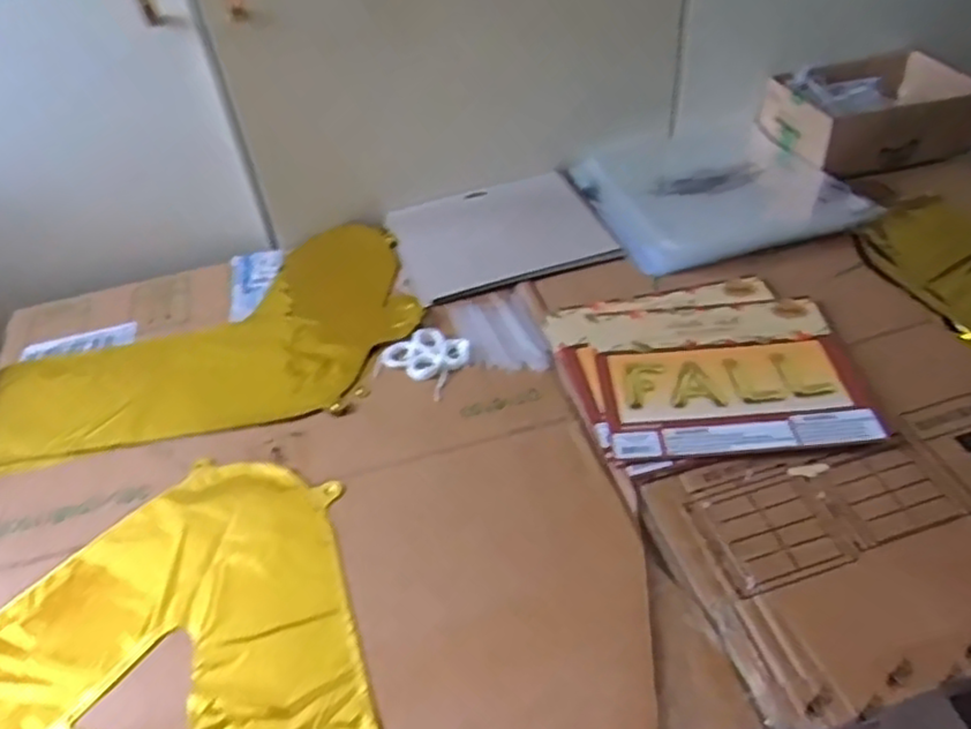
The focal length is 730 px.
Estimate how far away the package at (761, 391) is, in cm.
55.6
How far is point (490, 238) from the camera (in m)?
0.724
